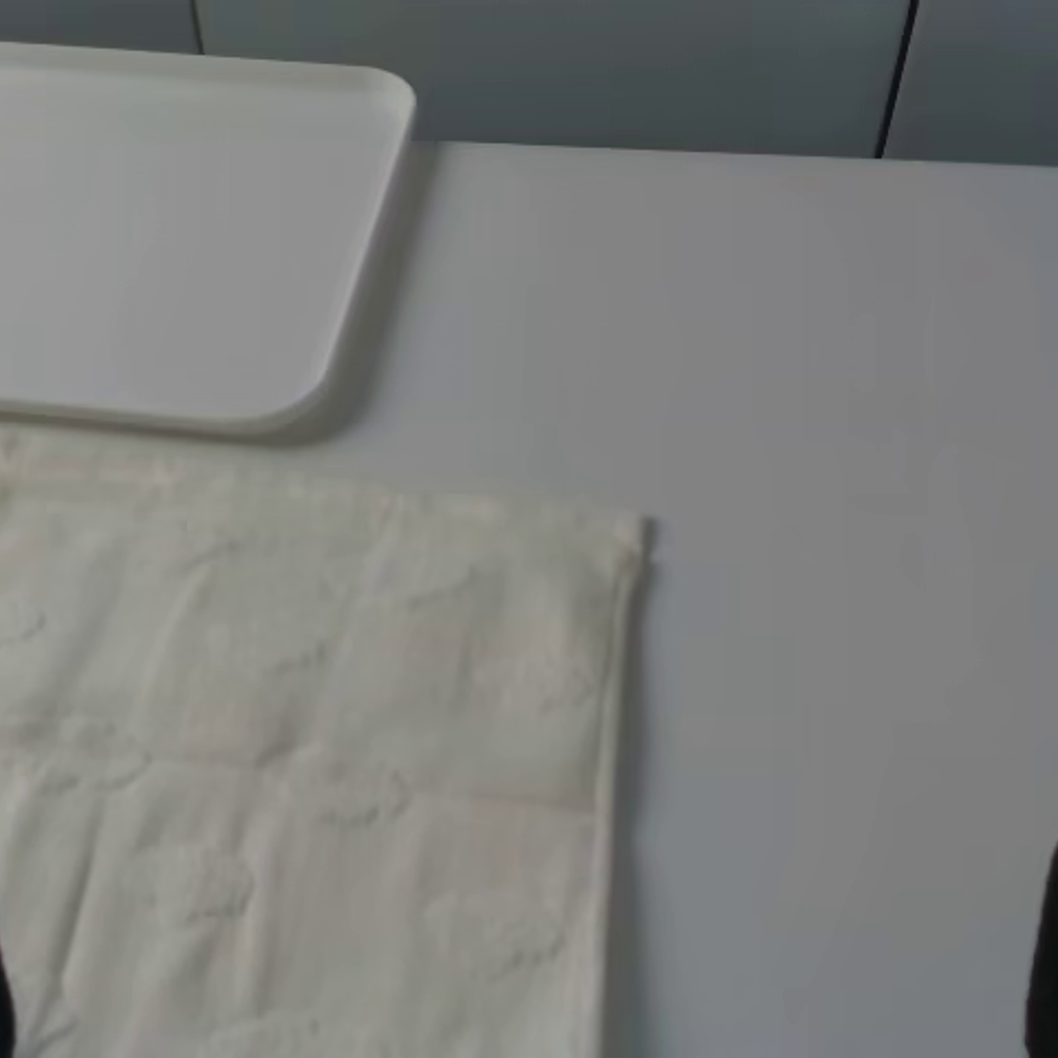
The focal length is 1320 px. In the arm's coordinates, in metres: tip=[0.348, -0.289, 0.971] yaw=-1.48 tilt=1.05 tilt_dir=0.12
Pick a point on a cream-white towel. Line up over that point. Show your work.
Cream-white towel: at (274, 752)
Going straight down, the gripper lands: below the picture
Offset right in the picture ≈ -0.079 m
Offset up in the picture ≈ 0.158 m
Picture right, in the arm's axes = (cos(yaw), sin(yaw)) = (cos(-1.48), sin(-1.48)) = (0.091, -0.996)
Picture up, in the arm's axes = (-sin(yaw), cos(yaw)) = (0.996, 0.091)
Move = offset right × picture right + offset up × picture up = -0.079 × (0.091, -0.996) + 0.158 × (0.996, 0.091) = (0.150, 0.093) m
Target = tip + move = (0.348, -0.289) + (0.150, 0.093) = (0.498, -0.196) m
Length of the move = √(0.150² + 0.093²) = 0.176 m
Already lined up (within 0.02 m)? 0.176 ≥ 0.02, so no
